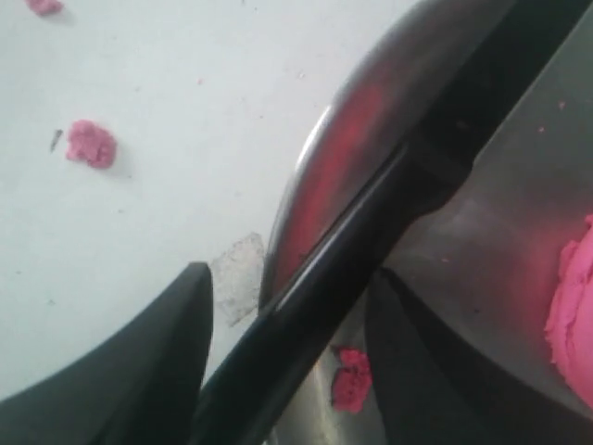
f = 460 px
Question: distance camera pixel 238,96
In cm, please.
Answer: 16.1

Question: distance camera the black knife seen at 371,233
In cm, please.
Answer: 11.7

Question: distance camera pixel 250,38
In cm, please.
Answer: 16.1

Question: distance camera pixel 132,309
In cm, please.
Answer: 15.8

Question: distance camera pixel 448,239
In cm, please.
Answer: 14.1

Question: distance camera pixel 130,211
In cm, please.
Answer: 16.0

